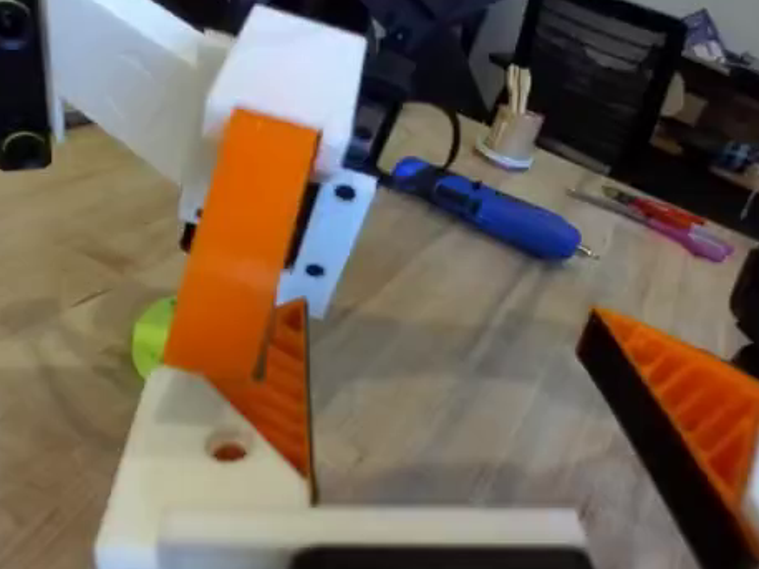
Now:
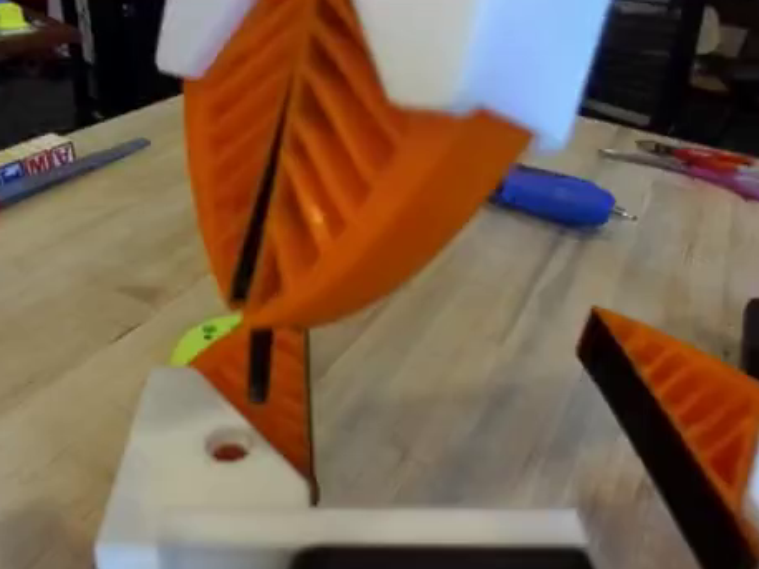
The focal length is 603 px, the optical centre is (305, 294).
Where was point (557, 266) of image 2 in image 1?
[522, 292]
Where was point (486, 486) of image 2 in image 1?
[439, 495]
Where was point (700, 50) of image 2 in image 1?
[663, 112]
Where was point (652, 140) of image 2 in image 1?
[616, 188]
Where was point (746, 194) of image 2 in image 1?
[696, 251]
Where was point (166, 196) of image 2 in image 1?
[144, 166]
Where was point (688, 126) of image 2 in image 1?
[643, 182]
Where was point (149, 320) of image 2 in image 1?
[116, 289]
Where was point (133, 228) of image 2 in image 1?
[107, 193]
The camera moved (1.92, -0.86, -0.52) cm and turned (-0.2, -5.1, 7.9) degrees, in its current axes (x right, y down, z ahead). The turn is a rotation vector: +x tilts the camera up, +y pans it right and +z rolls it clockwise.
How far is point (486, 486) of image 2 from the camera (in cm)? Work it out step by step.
In image 1: (439, 495)
Lens distortion: small
Corrected for the turn = (439, 495) rotated by (0.2, 5.1, -7.9) degrees = (523, 473)
Parallax in x = 523 - 486 = 37 px
Pixels from centre = 523 - 305 = 218 px
Depth = (focal length * move right - pixels from centre * move ahead) / parallax = (603 * 1.92 - 218 * (-0.52)) / 37 = (1157.76 - (-113.36)) / 37 = 1271.12 / 37 = 34.4 cm
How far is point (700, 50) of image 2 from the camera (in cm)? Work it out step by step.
In image 1: (663, 112)
Lens distortion: small
Corrected for the turn = (663, 112) rotated by (0.2, 5.1, -7.9) degrees = (709, 45)
Parallax in x = 709 - 700 = 9 px, too small to triangulate
Depth: about 159.8 cm
